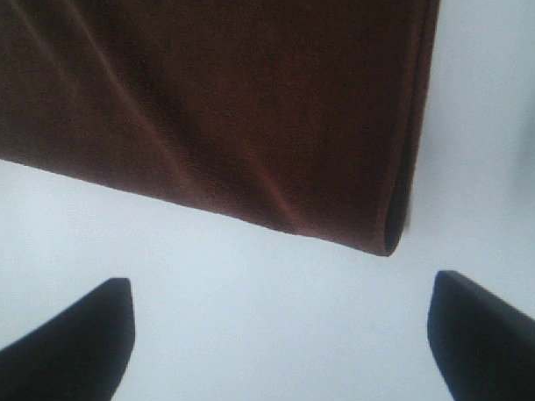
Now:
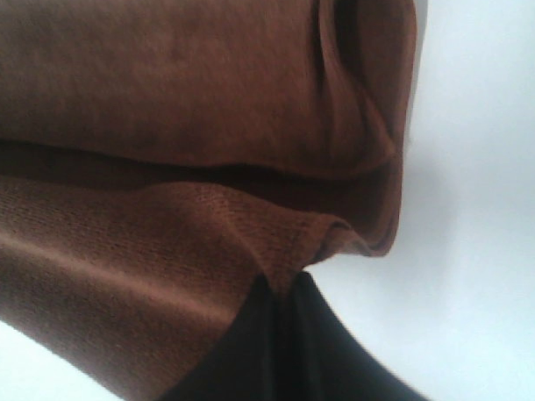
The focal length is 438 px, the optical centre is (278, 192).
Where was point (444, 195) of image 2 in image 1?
[434, 274]
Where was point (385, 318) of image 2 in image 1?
[378, 365]
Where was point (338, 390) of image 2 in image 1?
on the gripper
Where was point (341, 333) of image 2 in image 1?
on the gripper
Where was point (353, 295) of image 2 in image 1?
[352, 344]
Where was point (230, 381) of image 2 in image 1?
on the gripper
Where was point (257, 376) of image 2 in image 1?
on the gripper
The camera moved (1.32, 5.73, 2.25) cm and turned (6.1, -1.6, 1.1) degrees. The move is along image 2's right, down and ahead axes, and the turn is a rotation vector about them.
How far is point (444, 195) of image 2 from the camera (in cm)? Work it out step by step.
In image 1: (434, 274)
Lens distortion: small
With the camera's turn undone = (434, 274) rotated by (-6.1, 1.6, -1.1) degrees = (454, 321)
Disparity in y = 321 − 195 = 126 px
Pixels from centre = 321 − 192 = 129 px
Depth = (focal length × move down − pixels from centre × move ahead) / disparity = (438 × 5.73 − 129 × 2.25) / 126 = (2509.74 − 290.25) / 126 = 2219.49 / 126 = 17.6 cm
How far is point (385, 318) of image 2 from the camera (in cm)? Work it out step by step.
In image 1: (378, 365)
Lens distortion: small
With the camera's turn undone = (378, 365) rotated by (-6.1, 1.6, -1.1) degrees = (400, 421)
Disparity in y = 421 − 318 = 103 px
Pixels from centre = 421 − 192 = 229 px
Depth = (focal length × move down − pixels from centre × move ahead) / disparity = (438 × 5.73 − 229 × 2.25) / 103 = (2509.74 − 515.25) / 103 = 1994.49 / 103 = 19.4 cm
